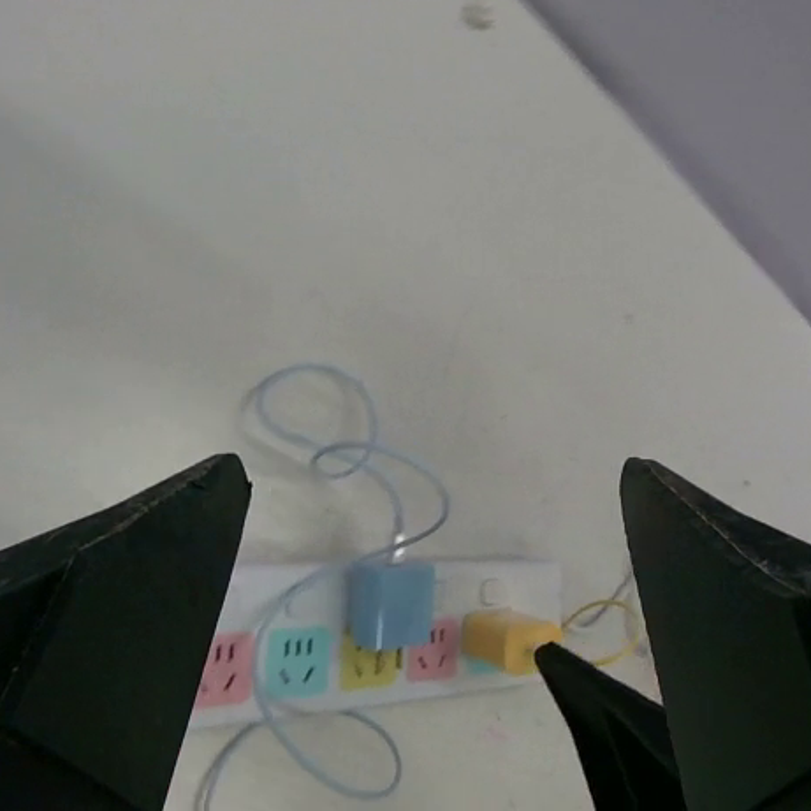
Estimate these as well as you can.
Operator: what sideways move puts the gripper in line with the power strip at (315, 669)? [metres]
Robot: left 0.070 m
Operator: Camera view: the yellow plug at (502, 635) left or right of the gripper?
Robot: right
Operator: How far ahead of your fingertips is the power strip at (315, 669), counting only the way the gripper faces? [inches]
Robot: 1.4 in
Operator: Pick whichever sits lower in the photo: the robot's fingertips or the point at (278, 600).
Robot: the point at (278, 600)
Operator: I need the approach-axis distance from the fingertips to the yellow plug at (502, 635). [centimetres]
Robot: 6.0 cm
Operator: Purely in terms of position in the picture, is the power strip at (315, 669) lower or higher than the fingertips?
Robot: lower
